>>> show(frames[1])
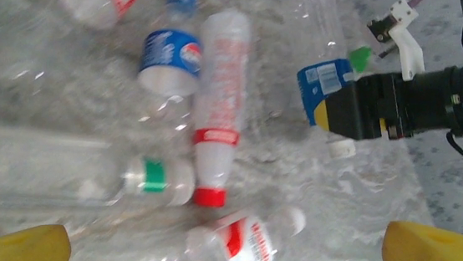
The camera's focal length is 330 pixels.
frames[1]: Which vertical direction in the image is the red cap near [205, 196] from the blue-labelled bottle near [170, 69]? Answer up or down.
down
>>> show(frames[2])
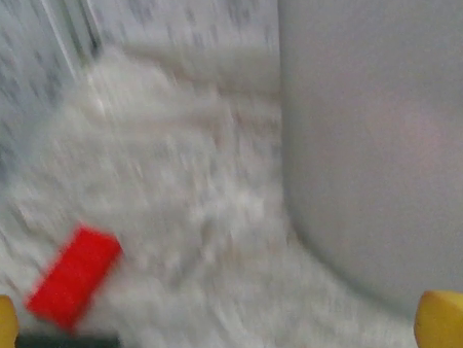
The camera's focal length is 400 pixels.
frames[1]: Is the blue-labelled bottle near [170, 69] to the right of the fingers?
nope
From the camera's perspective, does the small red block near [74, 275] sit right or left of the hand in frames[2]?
left
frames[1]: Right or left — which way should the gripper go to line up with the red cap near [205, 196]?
left
